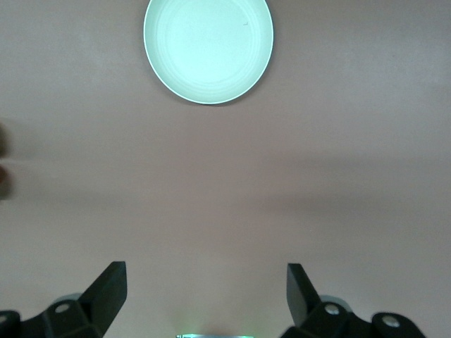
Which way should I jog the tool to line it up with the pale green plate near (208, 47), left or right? Left
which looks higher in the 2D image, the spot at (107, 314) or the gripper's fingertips The gripper's fingertips
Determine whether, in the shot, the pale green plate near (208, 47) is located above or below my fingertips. Above
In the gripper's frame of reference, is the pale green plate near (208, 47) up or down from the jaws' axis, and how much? Up by 24.3 cm
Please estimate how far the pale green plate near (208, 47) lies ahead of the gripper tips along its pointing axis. 36.1 cm
